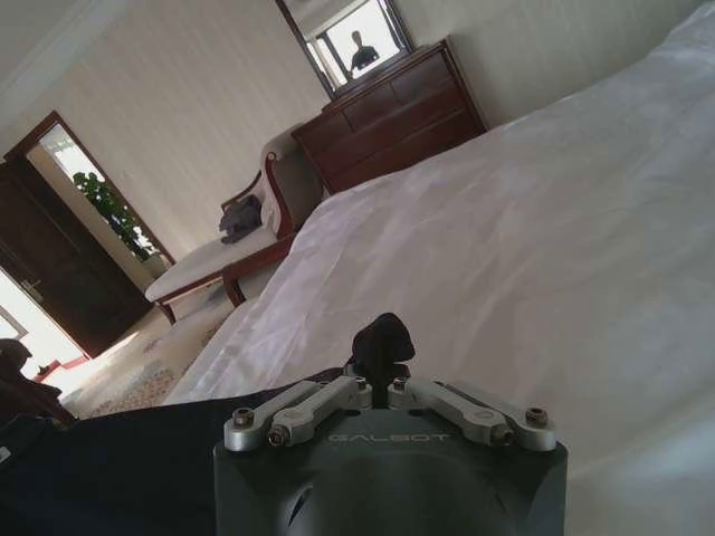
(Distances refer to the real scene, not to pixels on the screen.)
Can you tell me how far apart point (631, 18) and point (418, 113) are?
1417 mm

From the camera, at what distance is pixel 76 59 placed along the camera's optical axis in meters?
3.599

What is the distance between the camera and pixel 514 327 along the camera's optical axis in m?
0.526

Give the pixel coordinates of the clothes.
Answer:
[124,470]

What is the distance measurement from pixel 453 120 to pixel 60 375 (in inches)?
176.00

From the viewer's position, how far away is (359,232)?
1.124m

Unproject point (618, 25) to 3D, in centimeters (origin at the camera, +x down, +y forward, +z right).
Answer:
(-154.1, 269.5, 165.4)

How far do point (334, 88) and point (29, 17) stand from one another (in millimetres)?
2463

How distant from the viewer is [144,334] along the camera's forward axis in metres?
4.104

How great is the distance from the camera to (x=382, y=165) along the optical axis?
117.81 inches

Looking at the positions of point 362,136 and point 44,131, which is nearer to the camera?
point 362,136

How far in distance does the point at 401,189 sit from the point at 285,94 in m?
2.504

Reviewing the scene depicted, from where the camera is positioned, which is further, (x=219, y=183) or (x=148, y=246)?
(x=148, y=246)

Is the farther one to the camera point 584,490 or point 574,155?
point 574,155

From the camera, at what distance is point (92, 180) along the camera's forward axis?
4600mm

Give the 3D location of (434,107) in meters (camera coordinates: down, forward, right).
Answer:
(-1.033, 2.735, 0.510)

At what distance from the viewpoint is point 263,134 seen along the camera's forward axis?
3.600 metres

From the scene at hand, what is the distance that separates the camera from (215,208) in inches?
160.59
